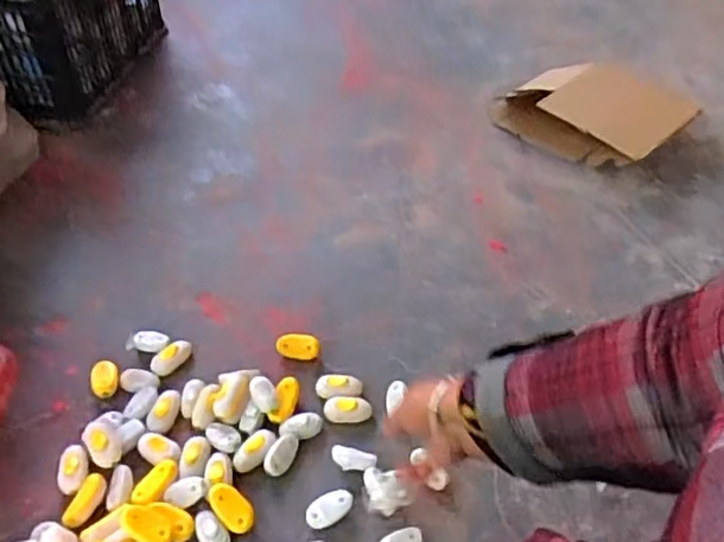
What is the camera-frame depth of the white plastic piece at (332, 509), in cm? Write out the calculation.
Edges: (307, 524), (351, 493)
Physical size across the line of sight ≈ 6.2 cm
Size in pixels = √((351 − 307)² + (524 − 493)²) = 54 px
Focal length ≈ 680 px
Depth = focal length × physical size / size in pixels = 680 × 6.2 / 54 = 78.1 cm
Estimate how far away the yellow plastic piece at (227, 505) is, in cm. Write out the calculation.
Edges: (211, 486), (251, 529)
Physical size across the line of sight ≈ 6.7 cm
Size in pixels = √((251 − 211)² + (529 − 486)²) = 59 px
Depth = focal length × physical size / size in pixels = 680 × 6.7 / 59 = 77.2 cm
